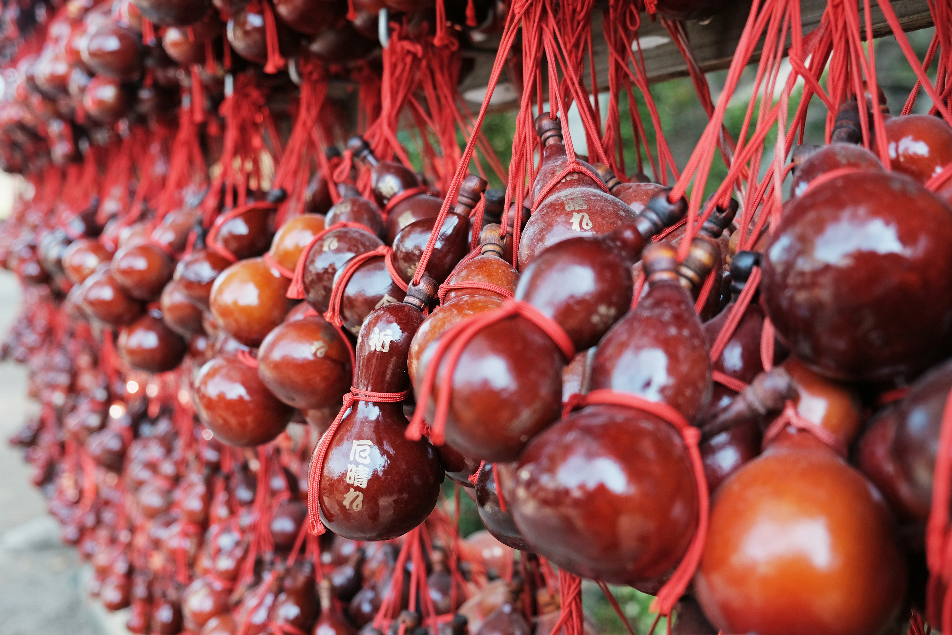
length of the dark maroon gourd at 624,448 (mm) ... 100
depth of the dark maroon gourd at 624,448 (mm) ... 235
